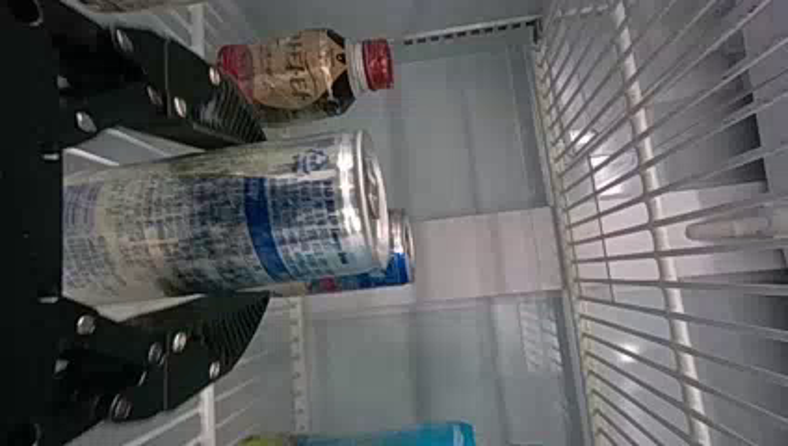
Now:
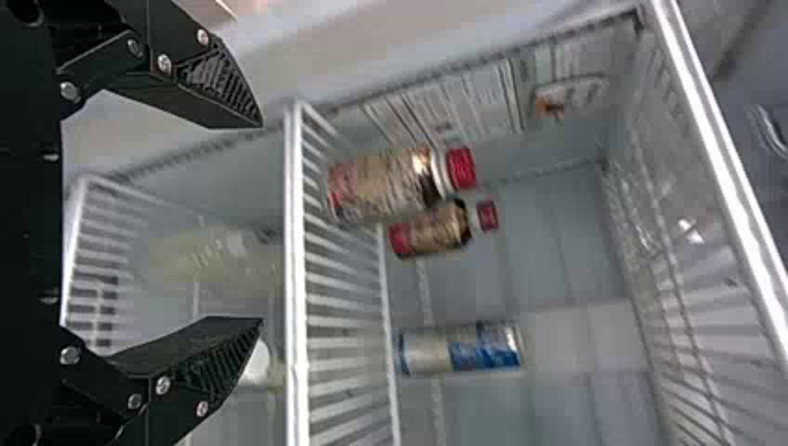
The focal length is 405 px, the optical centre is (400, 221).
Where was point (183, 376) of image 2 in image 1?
on the gripper
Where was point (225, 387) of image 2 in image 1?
on the gripper
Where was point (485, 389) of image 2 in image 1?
[363, 319]
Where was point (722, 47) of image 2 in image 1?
out of view
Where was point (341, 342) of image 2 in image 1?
hidden
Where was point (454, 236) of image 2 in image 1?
[323, 88]
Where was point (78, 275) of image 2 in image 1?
out of view
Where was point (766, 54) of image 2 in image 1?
out of view
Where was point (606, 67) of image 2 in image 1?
out of view
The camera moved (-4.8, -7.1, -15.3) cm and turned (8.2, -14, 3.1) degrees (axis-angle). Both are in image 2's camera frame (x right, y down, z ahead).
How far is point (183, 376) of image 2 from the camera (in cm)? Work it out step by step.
Match in image 1: it moves with the camera, so can't triangulate
Estimated depth ≈ 11.9 cm
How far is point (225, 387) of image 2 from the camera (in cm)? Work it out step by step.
Match in image 1: it moves with the camera, so can't triangulate
Estimated depth ≈ 13.9 cm
